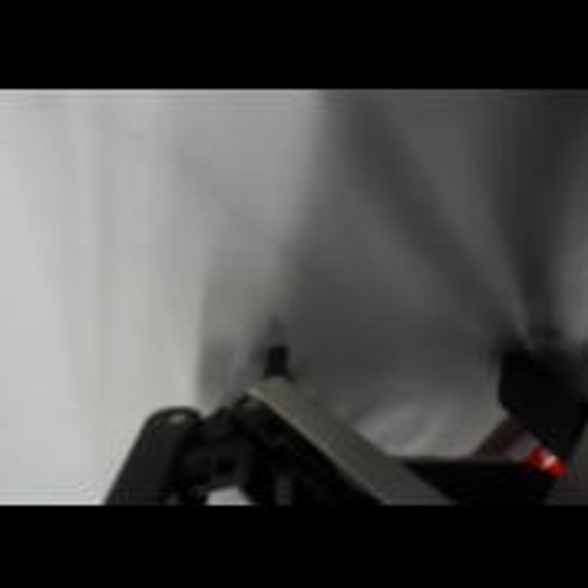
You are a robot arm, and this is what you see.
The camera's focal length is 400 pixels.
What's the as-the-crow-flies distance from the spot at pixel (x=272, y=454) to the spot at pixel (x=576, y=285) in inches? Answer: 4.4
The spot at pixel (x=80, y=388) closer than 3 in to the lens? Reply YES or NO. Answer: NO
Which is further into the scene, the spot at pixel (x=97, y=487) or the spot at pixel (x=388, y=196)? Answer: spot at pixel (x=97, y=487)
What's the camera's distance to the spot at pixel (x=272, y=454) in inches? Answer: 3.7
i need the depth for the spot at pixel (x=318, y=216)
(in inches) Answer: 5.2
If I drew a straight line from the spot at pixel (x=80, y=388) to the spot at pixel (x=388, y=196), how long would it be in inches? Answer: 5.3
